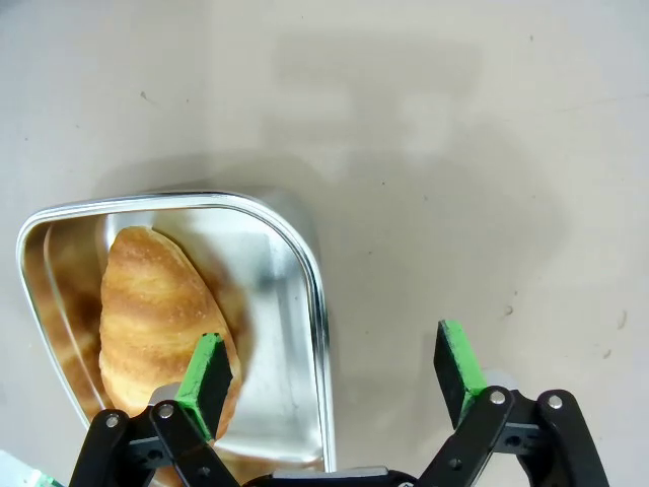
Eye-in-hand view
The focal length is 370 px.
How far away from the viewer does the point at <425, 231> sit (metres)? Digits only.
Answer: 0.149
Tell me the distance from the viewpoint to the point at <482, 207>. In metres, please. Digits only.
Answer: 0.143
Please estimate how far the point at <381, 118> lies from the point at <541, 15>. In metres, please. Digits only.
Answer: 0.085
